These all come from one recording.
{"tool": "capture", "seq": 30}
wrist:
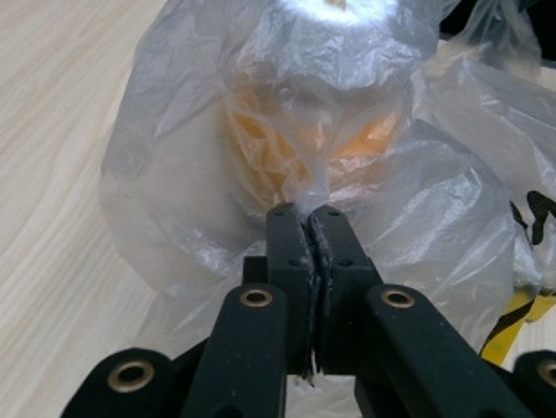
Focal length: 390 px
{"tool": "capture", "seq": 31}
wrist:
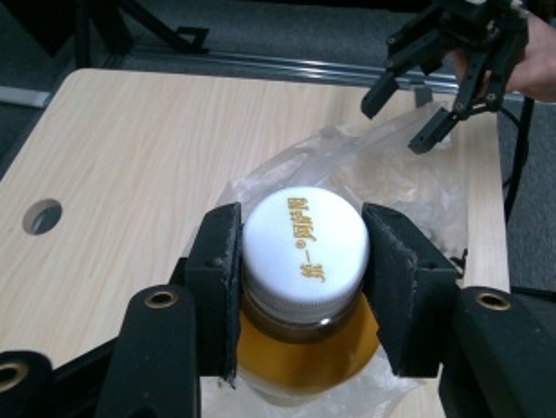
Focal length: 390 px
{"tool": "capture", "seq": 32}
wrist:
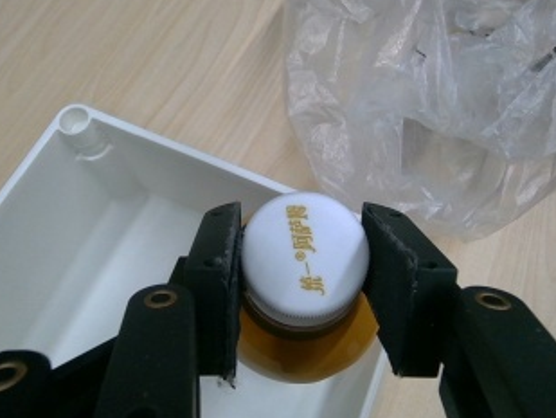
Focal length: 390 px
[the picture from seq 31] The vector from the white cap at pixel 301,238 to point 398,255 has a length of 0.9 inches.
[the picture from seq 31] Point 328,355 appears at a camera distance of 3.8 inches.
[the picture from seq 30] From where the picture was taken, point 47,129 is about 10.9 inches away.
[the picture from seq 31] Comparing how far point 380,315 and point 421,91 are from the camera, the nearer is point 380,315.
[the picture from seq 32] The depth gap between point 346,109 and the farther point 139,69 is 3.4 inches.
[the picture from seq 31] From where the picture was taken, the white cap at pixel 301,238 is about 3.6 inches away.
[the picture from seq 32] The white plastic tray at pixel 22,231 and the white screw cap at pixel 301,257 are 7.3 inches apart.
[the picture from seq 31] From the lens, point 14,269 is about 17.0 inches away.
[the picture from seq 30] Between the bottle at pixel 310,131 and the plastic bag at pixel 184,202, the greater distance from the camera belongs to the plastic bag.
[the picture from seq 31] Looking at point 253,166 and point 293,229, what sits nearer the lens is point 293,229.
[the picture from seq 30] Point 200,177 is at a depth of 6.0 inches.
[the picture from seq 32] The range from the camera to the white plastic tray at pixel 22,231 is 8.1 inches.
